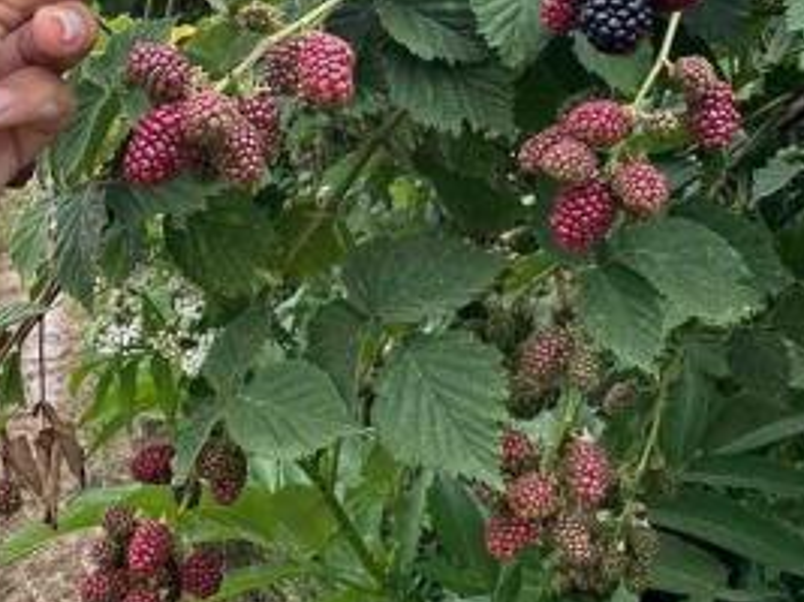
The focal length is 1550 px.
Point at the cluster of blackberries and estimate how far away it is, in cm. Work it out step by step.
Position in the image: (221, 115)
Opposite edges: (124, 145), (353, 64)
Size in the image = sqrt((353 - 124)^2 + (145 - 64)^2) = 243 px
Actual size ≈ 6.3 cm
Depth = focal length * actual size / size in the image = 1550 * 6.3 / 243 = 40.2 cm
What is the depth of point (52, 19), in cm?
47.9
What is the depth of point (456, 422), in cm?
41.9
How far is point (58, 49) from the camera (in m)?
0.484
